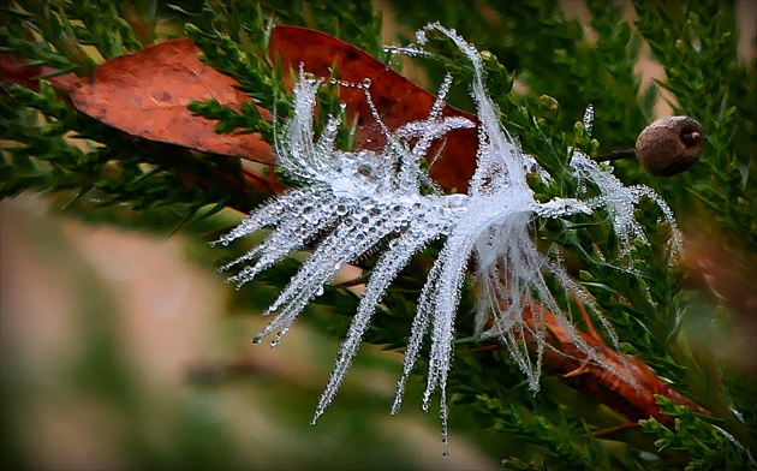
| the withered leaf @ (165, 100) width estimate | 0.01 m. |
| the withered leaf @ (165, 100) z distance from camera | 0.15 m. |
